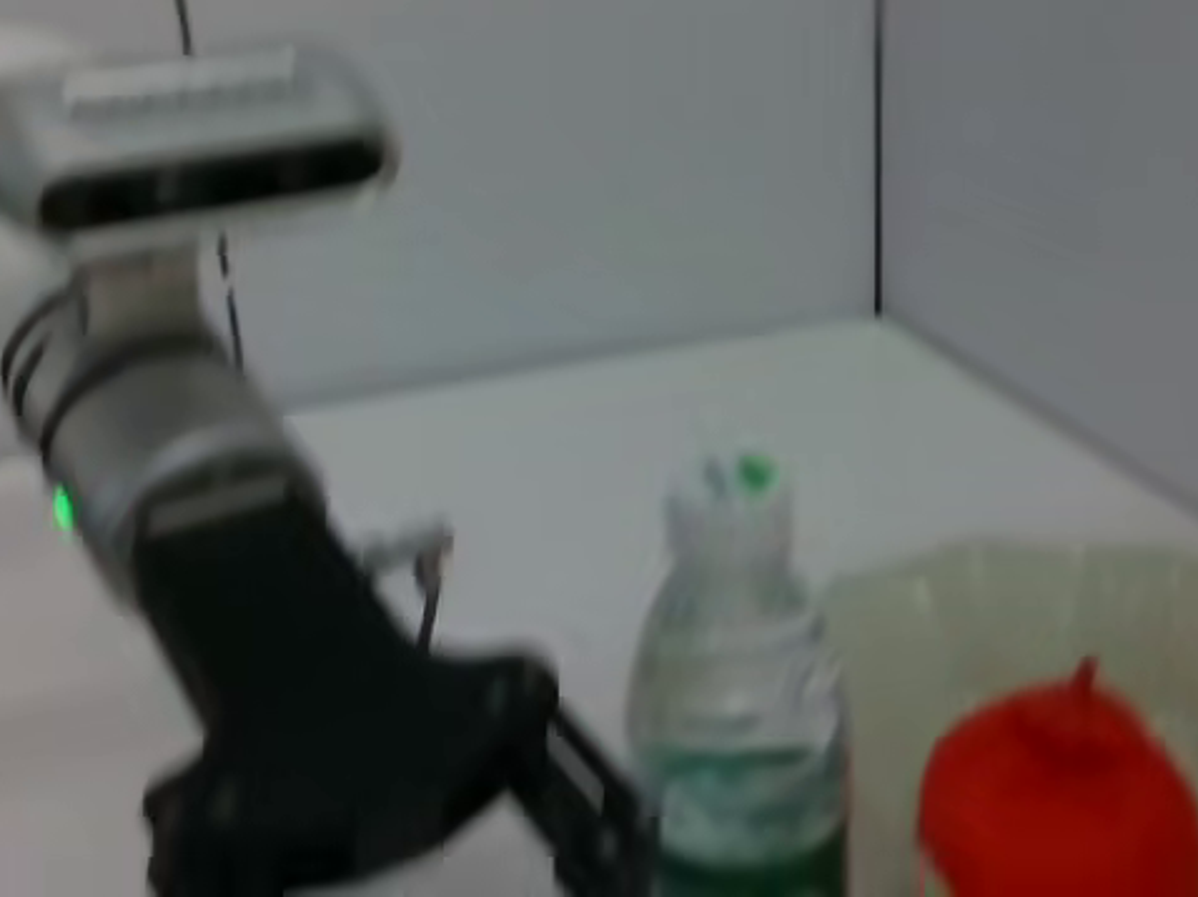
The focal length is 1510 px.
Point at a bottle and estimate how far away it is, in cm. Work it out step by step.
Position in the image: (745, 722)
Endpoints: (630, 687), (837, 670)
Apparent size = sqrt((837 - 630)^2 + (687 - 670)^2) = 208 px
Real size ≈ 5.3 cm
Distance = focal length * real size / apparent size = 1510 * 5.3 / 208 = 38.5 cm
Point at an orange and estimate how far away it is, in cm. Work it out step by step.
Position in the image: (1056, 798)
Endpoints: (923, 776), (1184, 776)
Apparent size = 1184 - 923 = 261 px
Real size ≈ 7.5 cm
Distance = focal length * real size / apparent size = 1510 * 7.5 / 261 = 43.4 cm
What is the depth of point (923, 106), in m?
0.884
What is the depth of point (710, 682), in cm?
37.9
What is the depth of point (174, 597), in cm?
34.4
